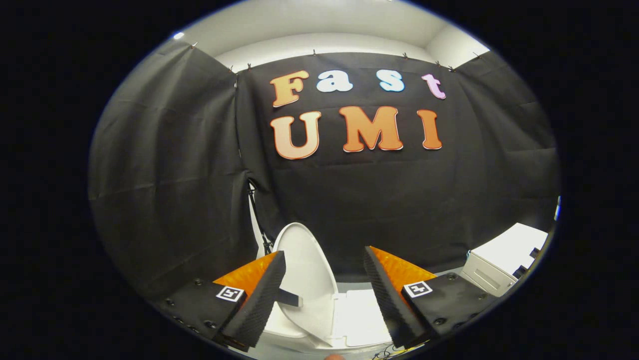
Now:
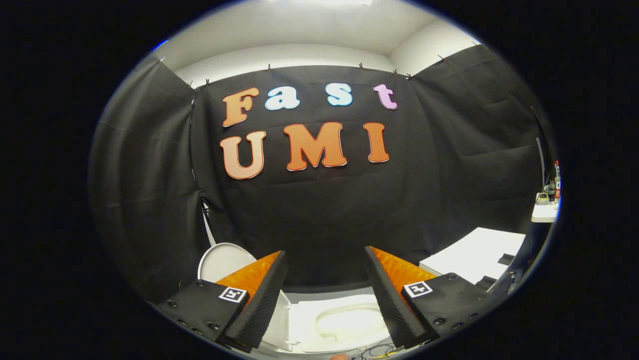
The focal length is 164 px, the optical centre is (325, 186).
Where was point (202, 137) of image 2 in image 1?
[249, 118]
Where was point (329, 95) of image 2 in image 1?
[381, 80]
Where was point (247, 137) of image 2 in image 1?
[301, 117]
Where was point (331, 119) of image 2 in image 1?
[385, 103]
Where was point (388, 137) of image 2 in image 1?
[440, 125]
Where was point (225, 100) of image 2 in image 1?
[273, 82]
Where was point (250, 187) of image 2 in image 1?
[303, 168]
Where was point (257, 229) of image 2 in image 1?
[307, 212]
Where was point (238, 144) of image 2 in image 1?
[291, 124]
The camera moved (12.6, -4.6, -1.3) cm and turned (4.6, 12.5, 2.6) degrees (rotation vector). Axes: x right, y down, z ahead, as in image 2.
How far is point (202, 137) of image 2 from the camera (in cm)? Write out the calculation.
Match in image 1: (249, 118)
Lens distortion: too large to triangulate
Estimated depth ≈ 85.3 cm
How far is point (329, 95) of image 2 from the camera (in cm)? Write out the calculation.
Match in image 1: (381, 80)
Lens distortion: too large to triangulate
Estimated depth ≈ 101.6 cm
